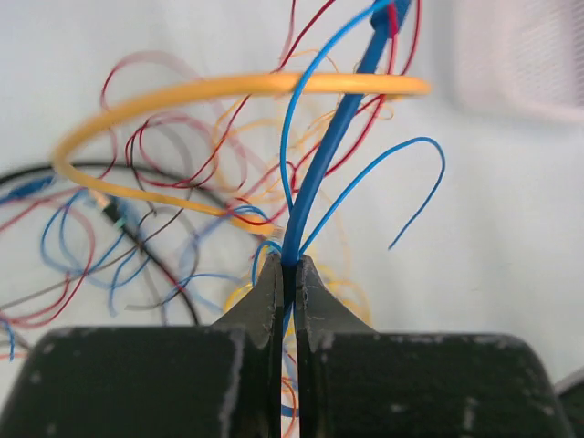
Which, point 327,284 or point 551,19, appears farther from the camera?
point 551,19

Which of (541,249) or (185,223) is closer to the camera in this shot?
(185,223)

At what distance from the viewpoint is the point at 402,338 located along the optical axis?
0.034 m

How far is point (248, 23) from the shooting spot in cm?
37.2

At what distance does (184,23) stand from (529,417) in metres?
0.410

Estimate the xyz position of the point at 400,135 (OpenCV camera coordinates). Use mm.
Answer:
(123, -101, 417)

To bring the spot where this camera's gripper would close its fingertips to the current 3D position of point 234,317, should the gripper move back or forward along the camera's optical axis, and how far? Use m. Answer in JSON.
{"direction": "back", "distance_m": 0.064}

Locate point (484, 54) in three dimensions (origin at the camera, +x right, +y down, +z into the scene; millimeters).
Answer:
(193, -171, 361)

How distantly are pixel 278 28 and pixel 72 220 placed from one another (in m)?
0.282

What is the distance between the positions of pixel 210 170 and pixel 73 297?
168 millimetres

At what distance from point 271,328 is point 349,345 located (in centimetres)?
4.6

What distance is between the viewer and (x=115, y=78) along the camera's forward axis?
332 mm

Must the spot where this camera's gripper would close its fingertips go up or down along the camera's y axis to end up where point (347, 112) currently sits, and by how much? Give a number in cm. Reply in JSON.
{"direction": "up", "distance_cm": 5.2}

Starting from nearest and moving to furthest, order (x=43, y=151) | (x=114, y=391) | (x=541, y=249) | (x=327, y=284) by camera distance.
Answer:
(x=114, y=391) < (x=43, y=151) < (x=327, y=284) < (x=541, y=249)

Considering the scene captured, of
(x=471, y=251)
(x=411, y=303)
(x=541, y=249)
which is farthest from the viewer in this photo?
(x=541, y=249)

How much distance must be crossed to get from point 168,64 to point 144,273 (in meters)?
0.203

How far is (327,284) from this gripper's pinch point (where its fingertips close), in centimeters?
24.0

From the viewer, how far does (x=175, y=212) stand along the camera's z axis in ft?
1.117

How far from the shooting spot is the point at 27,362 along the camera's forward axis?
0.110ft

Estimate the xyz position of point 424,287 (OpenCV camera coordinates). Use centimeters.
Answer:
(15.2, 7.7, 41.6)

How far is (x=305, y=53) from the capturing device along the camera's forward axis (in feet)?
1.275

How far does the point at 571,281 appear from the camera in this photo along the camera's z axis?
0.484 meters

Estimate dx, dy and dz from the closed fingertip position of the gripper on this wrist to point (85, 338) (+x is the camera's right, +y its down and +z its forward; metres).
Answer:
(-0.018, -0.006, -0.115)

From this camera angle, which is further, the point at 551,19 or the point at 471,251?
the point at 551,19

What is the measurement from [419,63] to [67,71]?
14.92 inches

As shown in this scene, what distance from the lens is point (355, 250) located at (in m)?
0.393

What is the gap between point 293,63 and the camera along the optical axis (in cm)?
38.4
